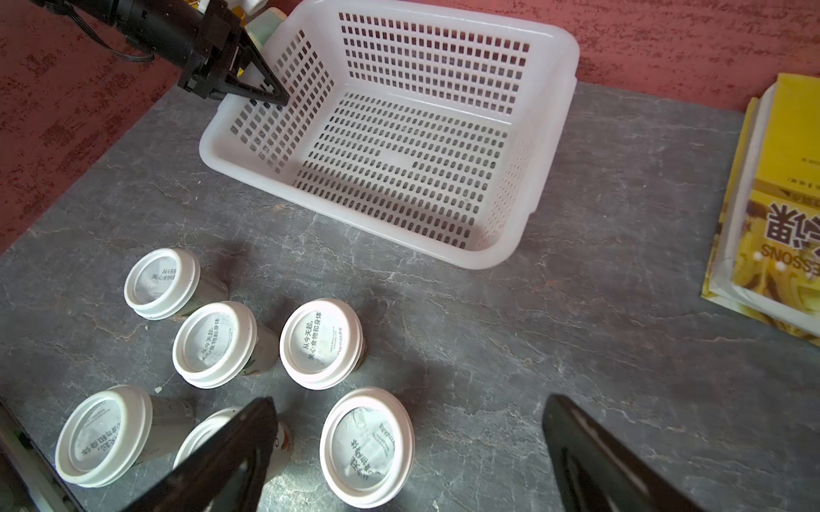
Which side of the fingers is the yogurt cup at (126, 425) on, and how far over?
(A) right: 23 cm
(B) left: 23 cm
(B)
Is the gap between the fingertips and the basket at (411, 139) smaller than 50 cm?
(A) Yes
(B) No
(A)
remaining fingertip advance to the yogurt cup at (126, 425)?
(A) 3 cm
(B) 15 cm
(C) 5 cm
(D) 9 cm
(D)
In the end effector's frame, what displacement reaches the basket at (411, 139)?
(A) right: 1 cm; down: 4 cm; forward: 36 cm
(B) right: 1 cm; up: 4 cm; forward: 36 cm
(B)
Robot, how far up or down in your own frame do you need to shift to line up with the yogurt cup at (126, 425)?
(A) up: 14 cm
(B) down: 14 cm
(B)
